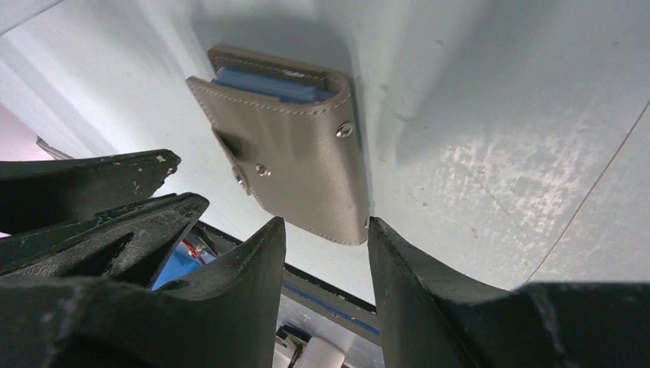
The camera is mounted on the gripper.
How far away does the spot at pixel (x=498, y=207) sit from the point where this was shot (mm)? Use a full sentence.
From the lens, the spot at pixel (x=498, y=207) is about 132 millimeters away.

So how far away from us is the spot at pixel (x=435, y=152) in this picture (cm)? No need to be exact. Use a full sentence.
From where the picture was taken, the spot at pixel (x=435, y=152) is about 13 centimeters away.

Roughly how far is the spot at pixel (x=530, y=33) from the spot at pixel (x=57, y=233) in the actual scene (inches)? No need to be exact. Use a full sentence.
Measured point to point, the spot at pixel (x=530, y=33) and the spot at pixel (x=57, y=233) are 7 inches apart.

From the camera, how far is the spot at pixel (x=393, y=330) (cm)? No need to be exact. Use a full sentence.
The spot at pixel (x=393, y=330) lies at roughly 9 centimeters from the camera.

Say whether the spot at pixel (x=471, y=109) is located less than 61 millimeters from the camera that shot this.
no

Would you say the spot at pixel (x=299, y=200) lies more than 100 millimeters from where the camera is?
yes

